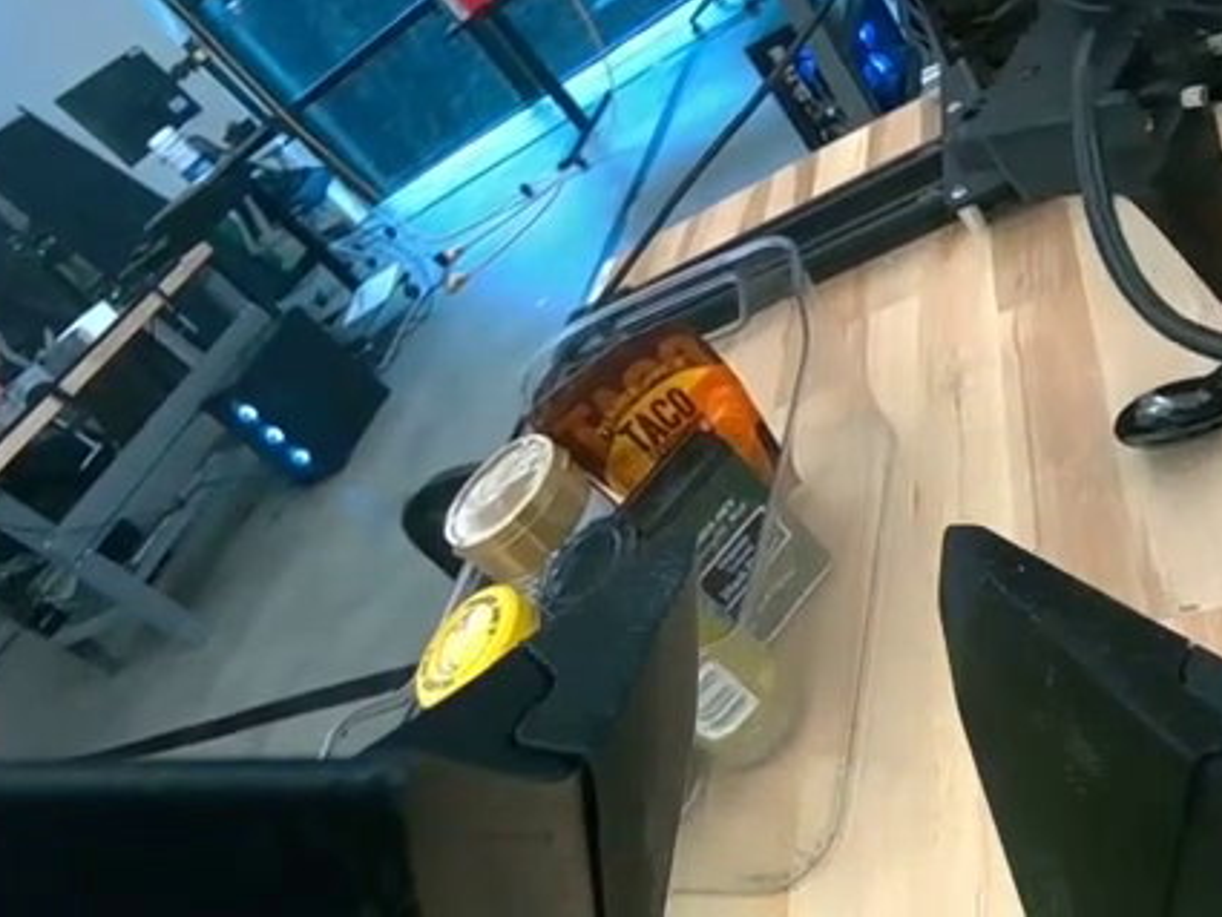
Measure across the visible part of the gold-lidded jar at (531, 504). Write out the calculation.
Actual span ≈ 5.4 cm
Endpoints: (476, 562), (572, 463)
Apparent span = √((572 - 476)² + (562 - 463)²) = 138 px
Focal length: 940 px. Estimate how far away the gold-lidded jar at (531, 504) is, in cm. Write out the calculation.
Distance from the camera = focal length × actual span / apparent span = 940 × 5.4 / 138 = 36.8 cm
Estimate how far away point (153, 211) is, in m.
3.50
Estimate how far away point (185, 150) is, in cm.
370.8
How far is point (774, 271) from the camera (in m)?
0.45
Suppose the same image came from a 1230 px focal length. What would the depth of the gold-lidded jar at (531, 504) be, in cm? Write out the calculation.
Distance from the camera = focal length × actual span / apparent span = 1230 × 5.4 / 138 = 48.1 cm
